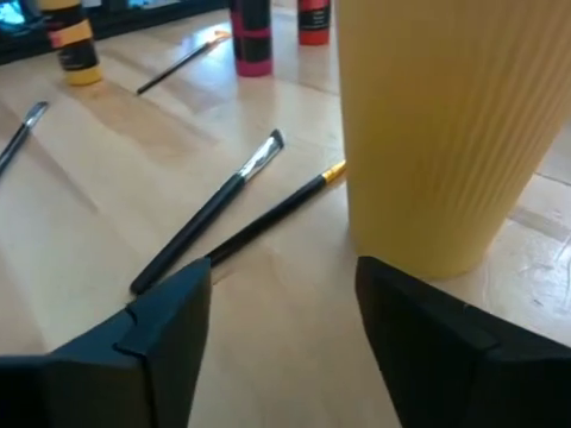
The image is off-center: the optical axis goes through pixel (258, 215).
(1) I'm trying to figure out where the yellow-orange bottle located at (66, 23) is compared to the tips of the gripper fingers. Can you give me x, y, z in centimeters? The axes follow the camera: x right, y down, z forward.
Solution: (-16.7, -17.2, 20.6)
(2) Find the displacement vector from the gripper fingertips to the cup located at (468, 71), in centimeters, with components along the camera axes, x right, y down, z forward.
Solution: (4.0, -5.1, -1.9)
